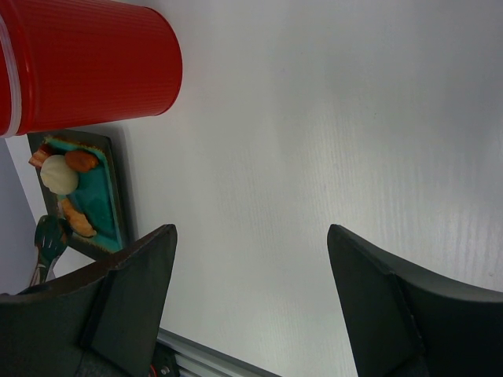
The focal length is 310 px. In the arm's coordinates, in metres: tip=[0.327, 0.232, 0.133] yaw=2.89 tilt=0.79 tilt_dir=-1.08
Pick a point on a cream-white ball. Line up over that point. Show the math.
Cream-white ball: at (58, 177)
Spot straight below the gripper: (338, 175)
Offset right in the picture ≈ -0.385 m
Offset up in the picture ≈ -0.047 m
Picture right, in the arm's axes = (cos(yaw), sin(yaw)) = (cos(2.89), sin(2.89)) = (-0.969, 0.249)
Picture up, in the arm's axes = (-sin(yaw), cos(yaw)) = (-0.249, -0.969)
Move = offset right × picture right + offset up × picture up = -0.385 × (-0.969, 0.249) + (-0.047) × (-0.249, -0.969) = (0.385, -0.050) m
Goal = tip + move = (0.327, 0.232) + (0.385, -0.050) = (0.712, 0.182) m
Length of the move = √(0.385² + (-0.050)²) = 0.388 m
Already lined up (within 0.02 m)? 0.388 ≥ 0.02, so no
